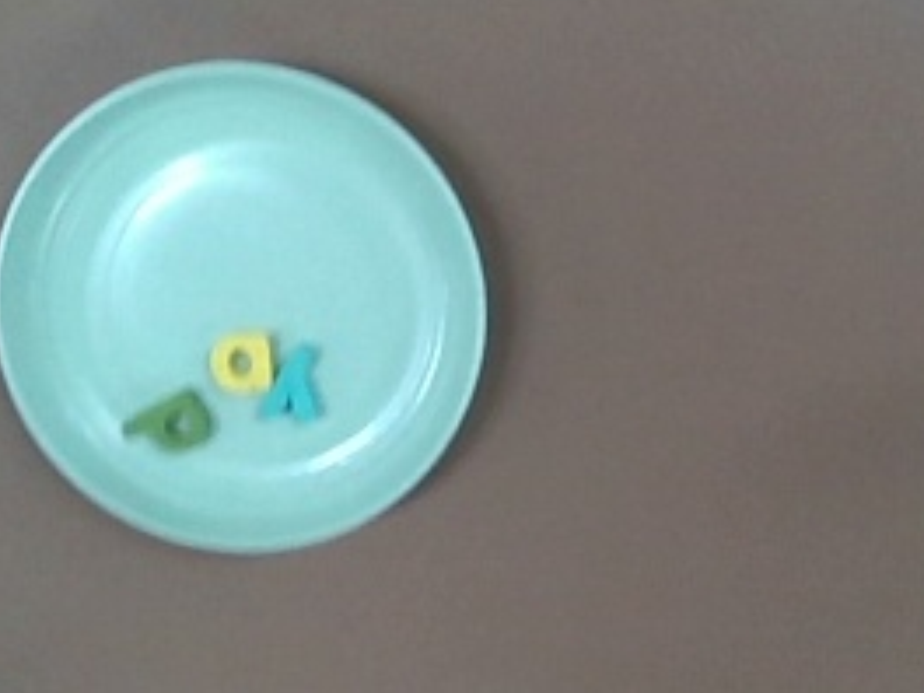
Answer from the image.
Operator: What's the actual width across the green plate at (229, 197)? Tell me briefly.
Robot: Maybe 19.8 centimeters.
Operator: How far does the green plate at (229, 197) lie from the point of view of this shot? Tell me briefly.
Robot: Estimated at 55.4 centimeters.
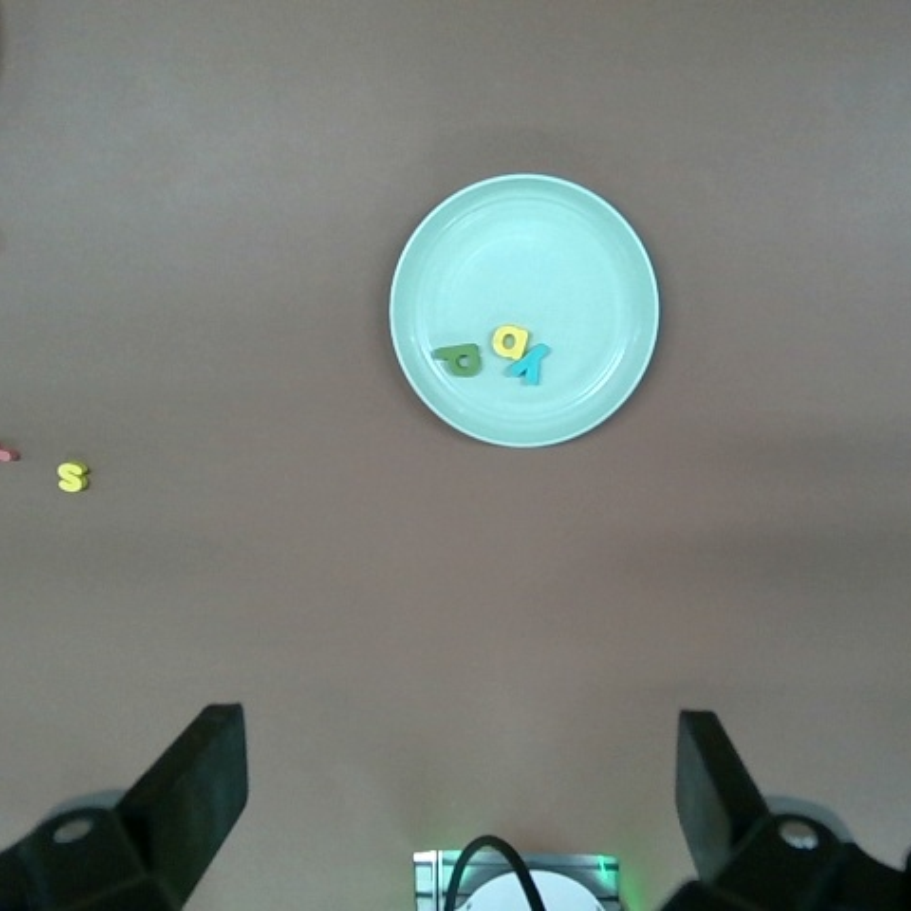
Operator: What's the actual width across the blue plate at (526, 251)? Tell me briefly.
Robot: Maybe 19.6 centimeters.
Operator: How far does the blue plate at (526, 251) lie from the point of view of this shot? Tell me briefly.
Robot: Estimated at 54.6 centimeters.
